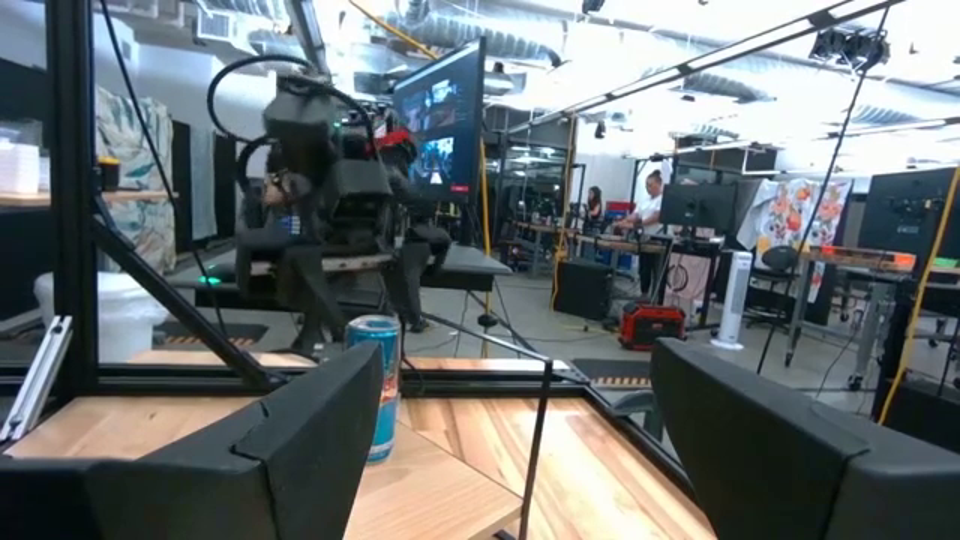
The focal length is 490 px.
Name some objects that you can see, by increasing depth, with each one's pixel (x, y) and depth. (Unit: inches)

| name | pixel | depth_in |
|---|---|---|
| wooden board | [422, 491] | 17.2 |
| wooden board | [593, 483] | 22.0 |
| large black monitor | [440, 102] | 49.3 |
| white plastic bucket | [128, 315] | 87.3 |
| black computer monitor | [897, 216] | 96.5 |
| floral fabric | [149, 224] | 140.4 |
| white tower fan | [734, 303] | 177.0 |
| black computer monitor | [692, 206] | 177.4 |
| black speaker box | [584, 287] | 190.7 |
| floral fabric | [779, 213] | 203.2 |

